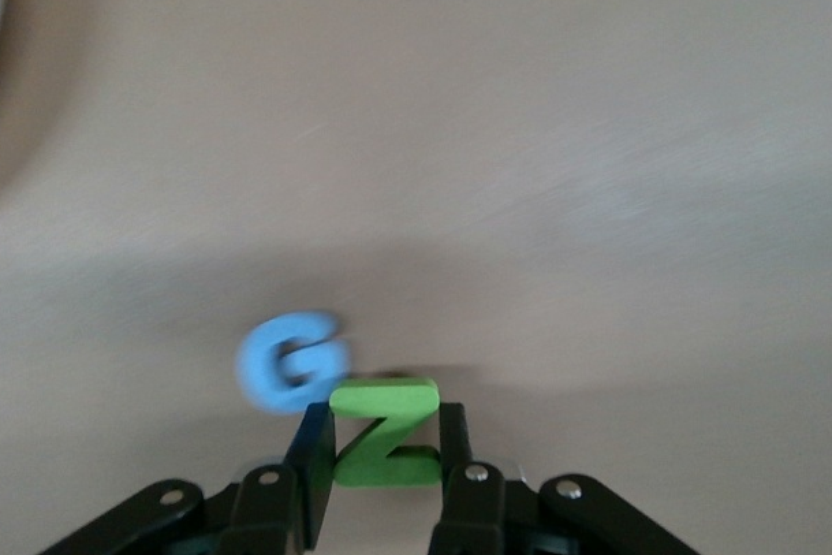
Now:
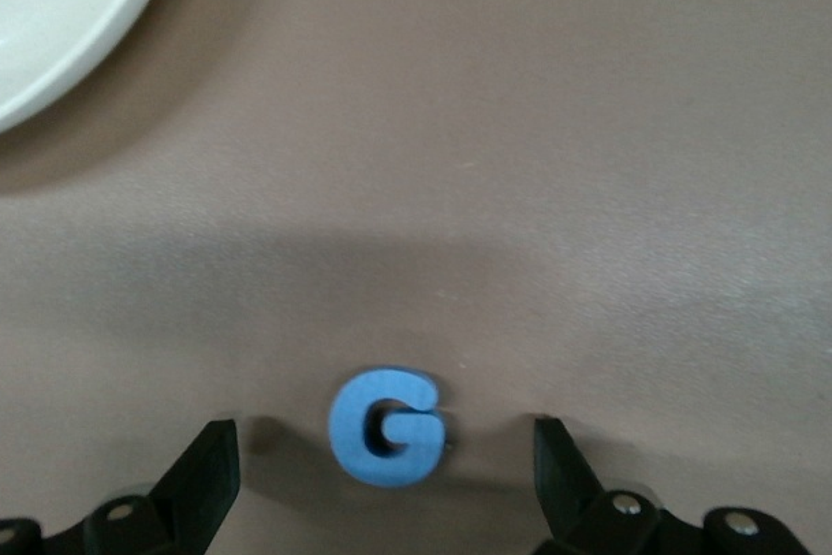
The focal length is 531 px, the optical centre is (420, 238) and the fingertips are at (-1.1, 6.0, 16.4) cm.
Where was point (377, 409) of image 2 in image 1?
[283, 349]
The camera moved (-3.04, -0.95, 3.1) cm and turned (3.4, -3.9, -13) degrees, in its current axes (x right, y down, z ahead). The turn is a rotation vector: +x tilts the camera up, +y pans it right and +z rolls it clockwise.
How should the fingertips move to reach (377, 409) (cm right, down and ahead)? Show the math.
Same point in image 1: (283, 349)
Lens distortion: small
With the camera's turn undone = (283, 349) rotated by (-3.4, 3.9, 13) degrees = (294, 350)
Parallax in x = 294 - 377 = -83 px
Pixels from centre = 294 - 420 = -126 px
Depth = (focal length × move right - pixels from centre × move ahead) / parallax = (531 × (-3.04) - (-126) × 3.1) / (-83) = (-1614.24 - (-390.6)) / (-83) = -1223.64 / (-83) = 14.7 cm
Right of the camera = (x - centre x) × depth / focal length = (377 - 420) × 14.7 / 531 = -1.2 cm
Down from the camera = (y - centre y) × depth / focal length = (409 - 238) × 14.7 / 531 = 4.7 cm
From the fingertips = (right, down, depth) - fingertips = (-1.2, 4.7, 14.7) - (-1.1, 6.0, 16.4) = (-0.1, -1.3, -1.7) cm
Would closing now pinch that exact spot? maybe
